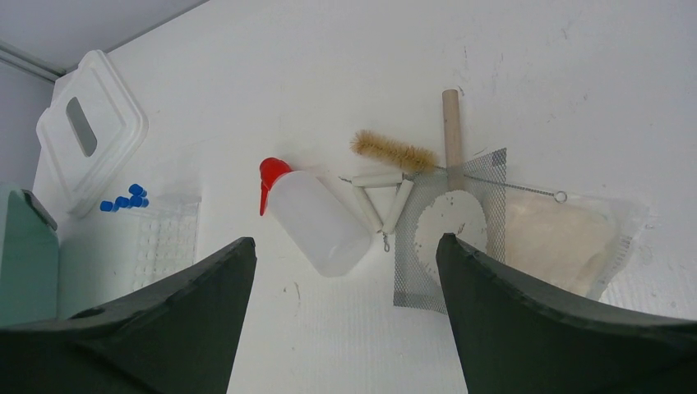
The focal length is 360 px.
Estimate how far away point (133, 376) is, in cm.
6.5
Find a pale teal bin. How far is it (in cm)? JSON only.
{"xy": [27, 235], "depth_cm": 50.5}
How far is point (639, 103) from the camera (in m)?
0.282
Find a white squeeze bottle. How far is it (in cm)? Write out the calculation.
Position in the image: (327, 233)
Opposite edges: (289, 233), (329, 193)
Apparent size = √((329 - 289)² + (233 - 193)²) = 57 px
Real size ≈ 5.5 cm
Distance = focal length · real size / apparent size = 360 · 5.5 / 57 = 34.7 cm
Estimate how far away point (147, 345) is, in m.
0.069
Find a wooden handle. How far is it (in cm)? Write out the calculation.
Position in the image: (451, 94)
Opposite edges: (449, 89), (457, 188)
Apparent size = √((457 - 449)² + (188 - 89)²) = 99 px
Real size ≈ 9.0 cm
Distance = focal length · real size / apparent size = 360 · 9.0 / 99 = 32.7 cm
